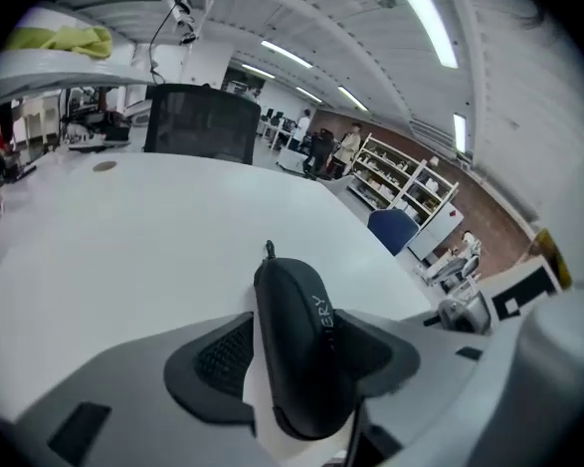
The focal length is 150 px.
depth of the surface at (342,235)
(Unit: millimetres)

374 millimetres.

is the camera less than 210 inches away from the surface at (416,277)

Yes.

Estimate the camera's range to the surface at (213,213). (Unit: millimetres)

233 millimetres.

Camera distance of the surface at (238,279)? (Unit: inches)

6.6 inches.

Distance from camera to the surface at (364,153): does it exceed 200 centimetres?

Yes.

